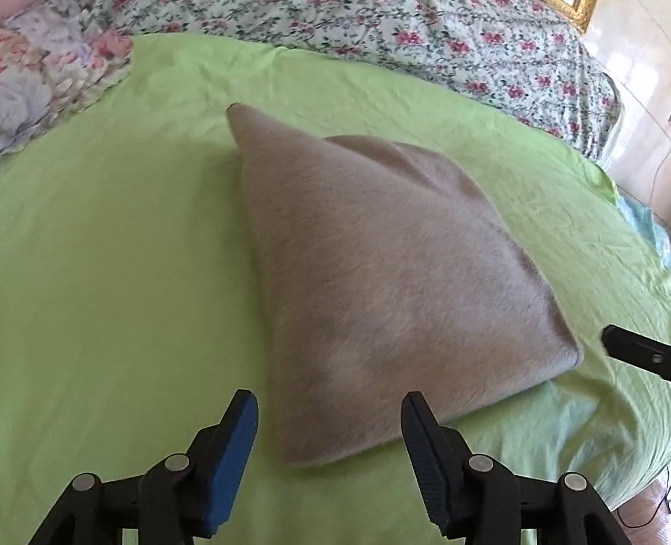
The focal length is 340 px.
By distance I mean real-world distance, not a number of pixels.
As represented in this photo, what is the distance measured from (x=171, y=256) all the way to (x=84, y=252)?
71 mm

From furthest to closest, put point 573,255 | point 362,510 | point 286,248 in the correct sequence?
point 573,255 → point 286,248 → point 362,510

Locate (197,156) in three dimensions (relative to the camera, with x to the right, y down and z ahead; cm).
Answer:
(-14.2, -12.4, 31.7)

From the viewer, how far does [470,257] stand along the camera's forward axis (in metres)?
0.210

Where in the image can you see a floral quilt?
[391, 0]

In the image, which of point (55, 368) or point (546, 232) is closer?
point (55, 368)

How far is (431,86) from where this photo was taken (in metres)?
0.574

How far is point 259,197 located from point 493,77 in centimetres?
64.8

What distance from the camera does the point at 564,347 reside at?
0.213 m

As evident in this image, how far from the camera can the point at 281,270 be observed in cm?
17.2

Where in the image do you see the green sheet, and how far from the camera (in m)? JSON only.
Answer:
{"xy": [64, 283], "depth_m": 0.173}

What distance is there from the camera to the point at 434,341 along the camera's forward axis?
0.170 meters

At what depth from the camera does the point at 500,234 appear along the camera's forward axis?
25.3 cm

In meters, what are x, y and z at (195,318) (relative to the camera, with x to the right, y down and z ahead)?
(-0.083, 0.026, 0.187)

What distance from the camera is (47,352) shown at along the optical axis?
0.139m

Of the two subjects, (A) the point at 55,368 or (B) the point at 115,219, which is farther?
(B) the point at 115,219

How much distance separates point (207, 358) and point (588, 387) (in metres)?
0.305

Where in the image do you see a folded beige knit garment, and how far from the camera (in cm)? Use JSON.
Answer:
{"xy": [391, 283], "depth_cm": 17.1}

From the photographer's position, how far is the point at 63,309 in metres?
0.161

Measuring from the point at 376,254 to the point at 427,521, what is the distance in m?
0.146
